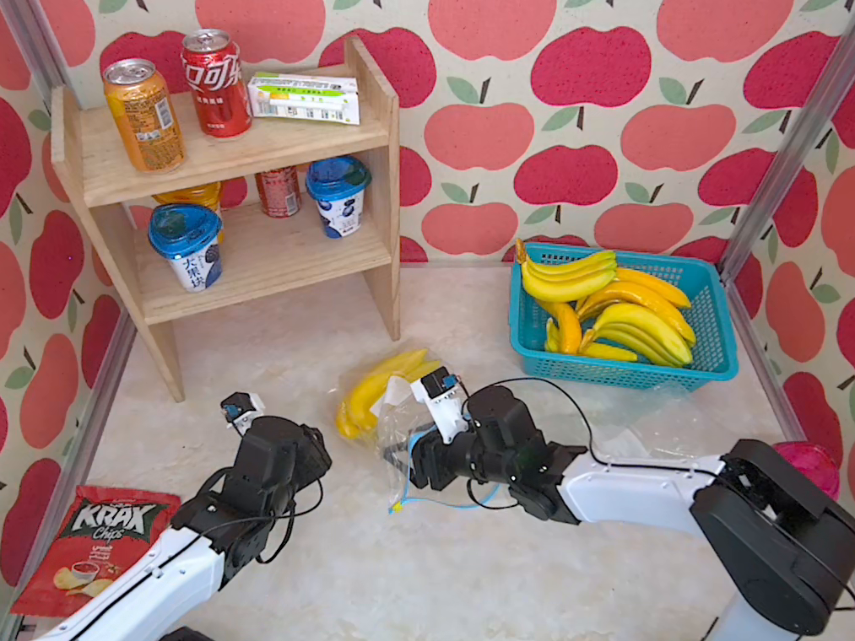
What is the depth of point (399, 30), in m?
0.93
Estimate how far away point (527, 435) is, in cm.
70.9
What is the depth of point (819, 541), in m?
0.48
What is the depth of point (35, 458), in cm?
93.2
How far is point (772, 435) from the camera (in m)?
1.00
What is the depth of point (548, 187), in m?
1.15
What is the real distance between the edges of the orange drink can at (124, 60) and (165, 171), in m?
0.12
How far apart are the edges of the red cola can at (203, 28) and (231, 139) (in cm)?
12.7
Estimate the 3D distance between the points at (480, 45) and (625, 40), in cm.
22.1
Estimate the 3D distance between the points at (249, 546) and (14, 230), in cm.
59.0
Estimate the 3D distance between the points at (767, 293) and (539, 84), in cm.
59.0
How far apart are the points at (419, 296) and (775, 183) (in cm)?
65.9
